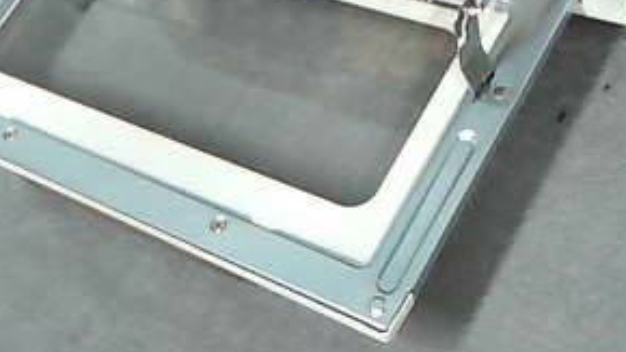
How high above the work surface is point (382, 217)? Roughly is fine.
approx. 4 cm

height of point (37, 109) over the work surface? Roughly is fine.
approx. 4 cm

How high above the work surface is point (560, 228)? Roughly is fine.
approx. 0 cm

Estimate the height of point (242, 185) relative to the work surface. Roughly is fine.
approx. 4 cm

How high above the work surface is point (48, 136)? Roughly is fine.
approx. 4 cm

